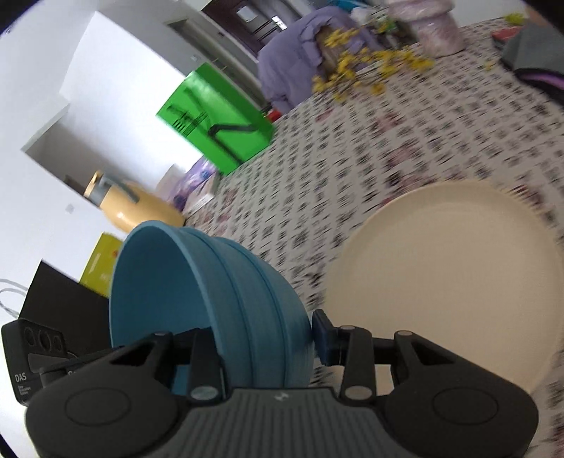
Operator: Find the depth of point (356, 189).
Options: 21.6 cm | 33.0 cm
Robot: 33.0 cm
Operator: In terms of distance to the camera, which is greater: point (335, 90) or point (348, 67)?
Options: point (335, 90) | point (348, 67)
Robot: point (335, 90)
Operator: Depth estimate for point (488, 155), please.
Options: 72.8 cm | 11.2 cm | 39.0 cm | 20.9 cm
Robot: 20.9 cm
